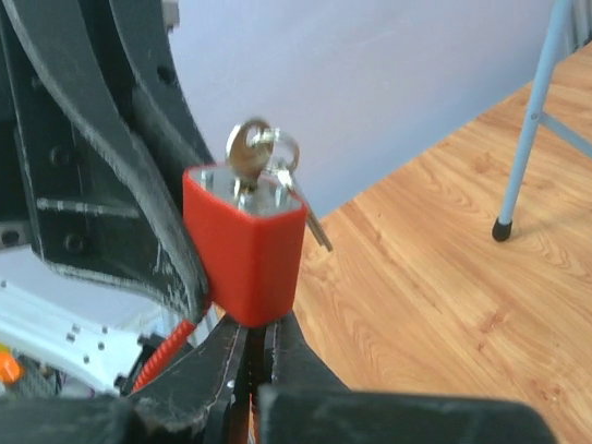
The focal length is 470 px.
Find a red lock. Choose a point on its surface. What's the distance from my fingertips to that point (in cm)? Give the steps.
Where the fingertips would meet: pixel (254, 316), depth: about 14.9 cm
Red lock: pixel (244, 220), depth: about 10.1 cm
Ahead = object depth - fingertip depth = 10.1 - 14.9 = -4.8 cm
Right of the fingertips: about 0.0 cm
Down from the fingertips: about -2.6 cm
Straight-line distance = sqrt(ahead^2 + right^2 + down^2) = sqrt((-4.8)^2 + 0.0^2 + (-2.6)^2) = 5.5 cm
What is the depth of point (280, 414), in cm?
3.3
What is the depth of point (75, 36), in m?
0.139
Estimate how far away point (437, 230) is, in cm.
59.9
